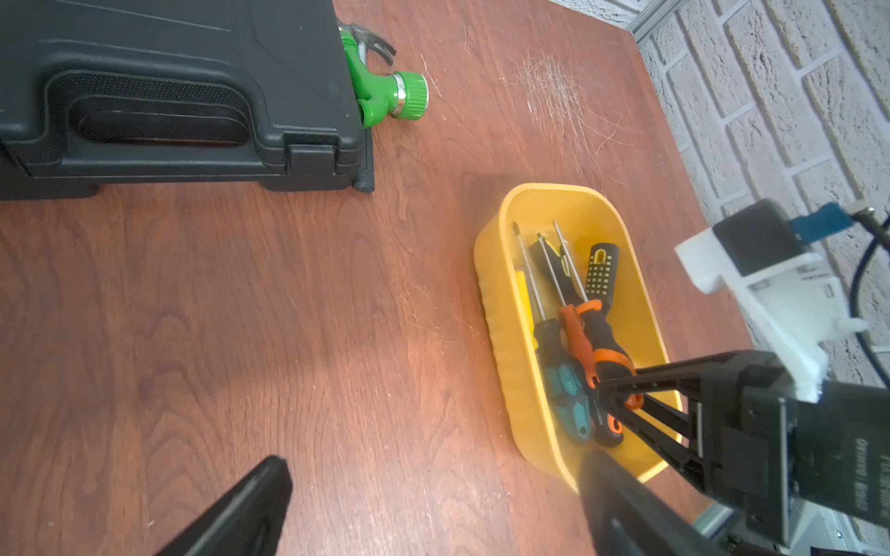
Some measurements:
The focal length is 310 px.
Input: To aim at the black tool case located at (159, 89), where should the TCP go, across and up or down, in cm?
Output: left: 16 and up: 10
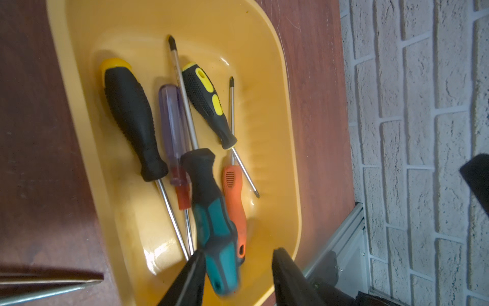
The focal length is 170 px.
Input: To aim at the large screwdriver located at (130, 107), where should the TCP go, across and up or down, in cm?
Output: left: 8 and up: 6
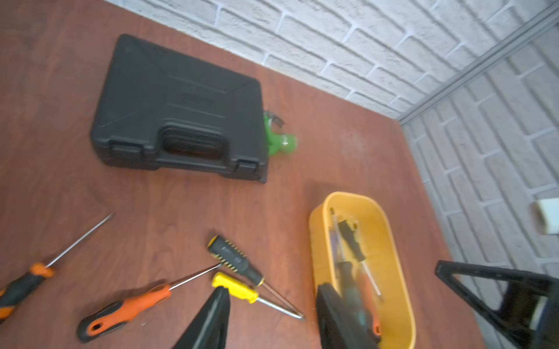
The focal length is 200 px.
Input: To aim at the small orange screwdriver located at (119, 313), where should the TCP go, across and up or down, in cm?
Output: left: 17 and down: 13
